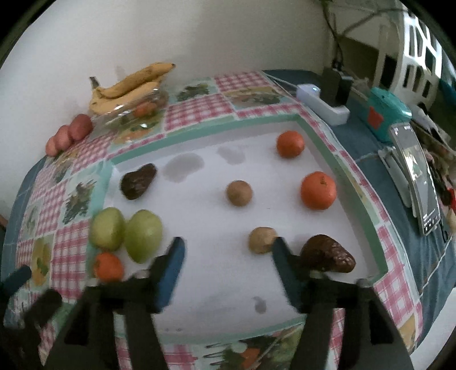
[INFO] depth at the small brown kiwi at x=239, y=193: 171 mm
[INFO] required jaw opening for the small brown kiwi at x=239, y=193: 27 mm
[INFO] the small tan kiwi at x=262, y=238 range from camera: 144 mm
